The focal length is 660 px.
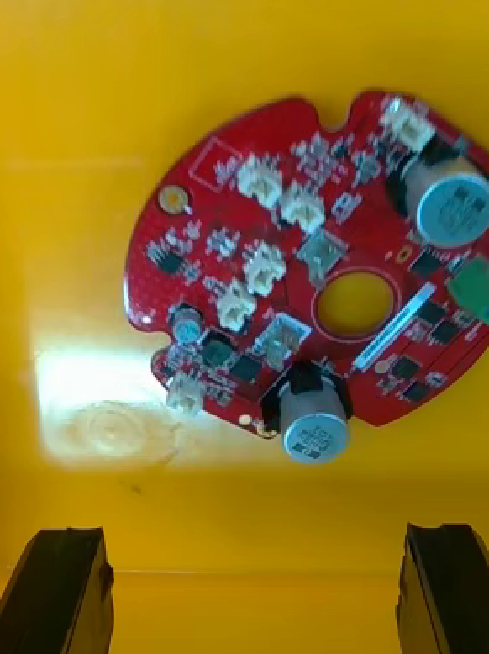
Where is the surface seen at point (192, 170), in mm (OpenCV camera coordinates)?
(-11, -33, 137)

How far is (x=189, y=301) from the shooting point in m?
0.157

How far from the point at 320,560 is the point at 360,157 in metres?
0.133

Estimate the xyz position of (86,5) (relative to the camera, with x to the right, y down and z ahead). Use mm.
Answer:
(-34, -68, 132)

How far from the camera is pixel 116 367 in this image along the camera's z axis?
18.0cm

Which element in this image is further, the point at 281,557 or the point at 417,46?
the point at 281,557

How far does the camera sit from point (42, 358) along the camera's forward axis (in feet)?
0.593

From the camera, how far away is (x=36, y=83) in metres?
0.142

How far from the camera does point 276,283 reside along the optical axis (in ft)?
0.482

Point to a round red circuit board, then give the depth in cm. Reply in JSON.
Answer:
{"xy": [336, 269], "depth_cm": 15.0}

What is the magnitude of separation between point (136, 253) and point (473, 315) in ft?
0.268

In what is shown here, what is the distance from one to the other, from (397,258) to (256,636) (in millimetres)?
124

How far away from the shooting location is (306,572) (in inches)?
8.54

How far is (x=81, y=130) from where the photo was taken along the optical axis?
0.481 ft

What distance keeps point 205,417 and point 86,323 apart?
0.138ft

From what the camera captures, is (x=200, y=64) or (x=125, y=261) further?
(x=125, y=261)

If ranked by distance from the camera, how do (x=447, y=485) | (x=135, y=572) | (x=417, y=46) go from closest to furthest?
(x=417, y=46), (x=447, y=485), (x=135, y=572)

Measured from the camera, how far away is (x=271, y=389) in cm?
17.0
